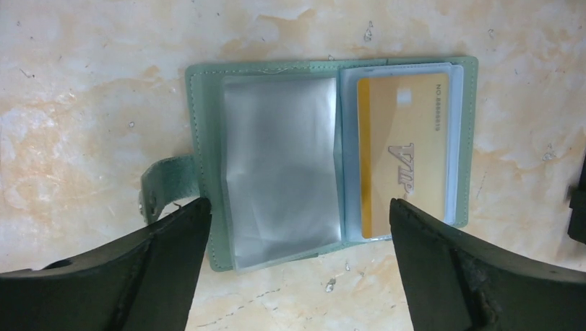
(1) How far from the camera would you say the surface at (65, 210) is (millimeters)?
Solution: 147 millimeters
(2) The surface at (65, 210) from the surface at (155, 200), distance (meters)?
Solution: 0.047 meters
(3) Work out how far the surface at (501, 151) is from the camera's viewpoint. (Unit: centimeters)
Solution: 19.8 centimeters
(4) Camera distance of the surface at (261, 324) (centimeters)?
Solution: 18.2 centimeters
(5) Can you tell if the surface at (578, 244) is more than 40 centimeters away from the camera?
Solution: no
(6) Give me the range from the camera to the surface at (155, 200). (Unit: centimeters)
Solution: 13.8 centimeters
